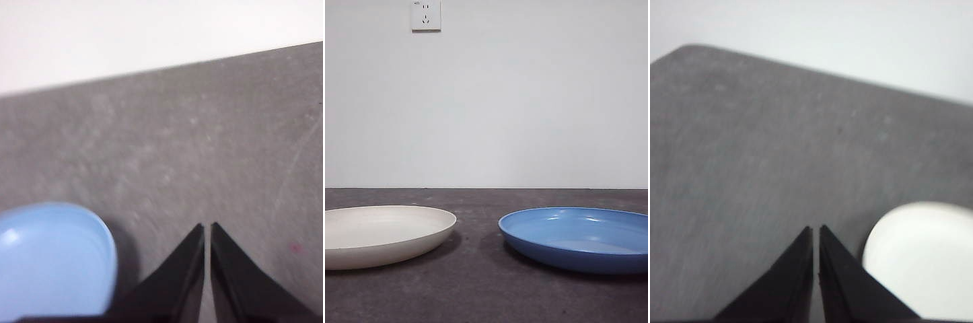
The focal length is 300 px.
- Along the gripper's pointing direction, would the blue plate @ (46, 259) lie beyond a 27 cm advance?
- no
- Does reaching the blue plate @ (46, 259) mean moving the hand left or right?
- Pretty sure it's left.
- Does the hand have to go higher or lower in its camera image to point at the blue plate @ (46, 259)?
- Down from the camera's view.
